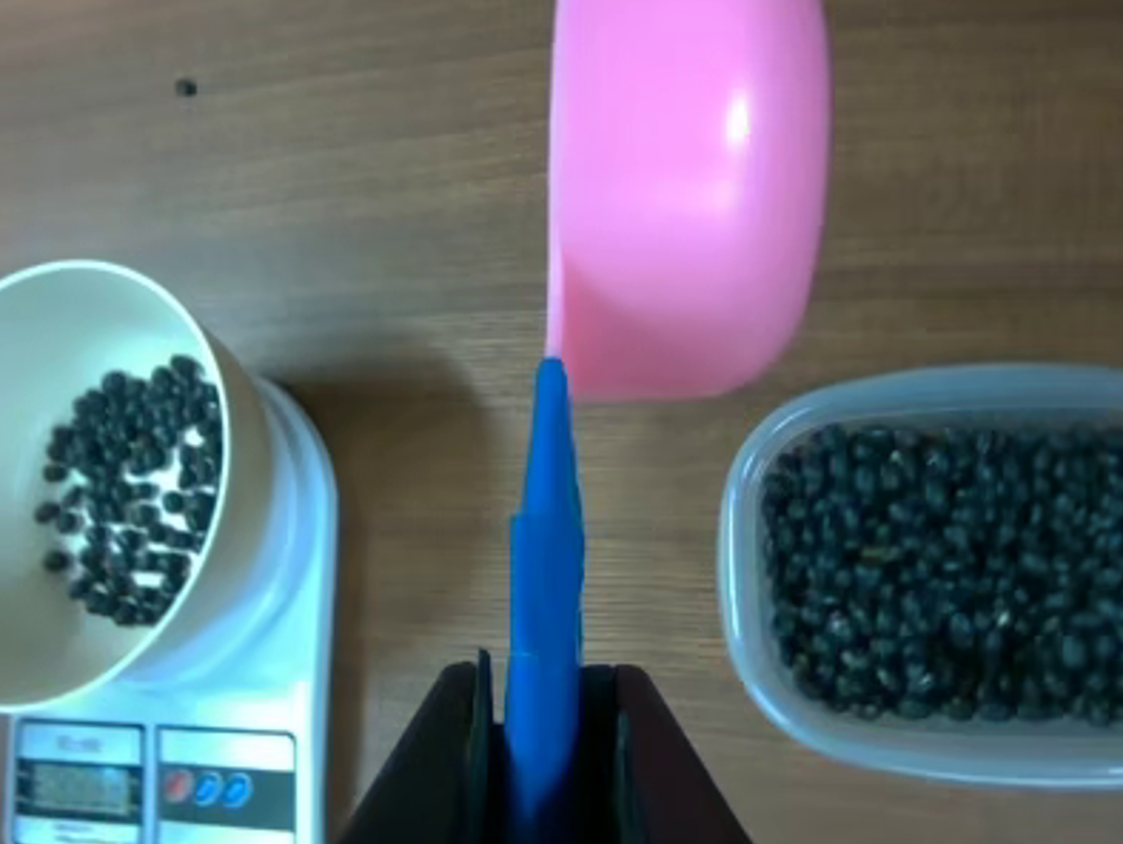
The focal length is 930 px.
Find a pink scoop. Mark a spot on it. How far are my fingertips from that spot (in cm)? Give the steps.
Where the fingertips would meet: at (550, 711), depth ≈ 9.5 cm
Pink scoop: at (691, 35), depth ≈ 10.7 cm
Forward = object depth - fingertip depth = 10.7 - 9.5 = 1.2 cm
Right of the fingertips ≈ 1.6 cm
Down from the fingertips ≈ -7.4 cm
Total distance = sqrt(forward^2 + right^2 + down^2) = sqrt(1.2^2 + 1.6^2 + (-7.4)^2) = 7.7 cm
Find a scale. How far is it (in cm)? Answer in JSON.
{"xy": [166, 771], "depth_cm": 38.7}
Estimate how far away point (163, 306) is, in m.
0.362
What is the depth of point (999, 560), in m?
0.308
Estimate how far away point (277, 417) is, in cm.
40.2
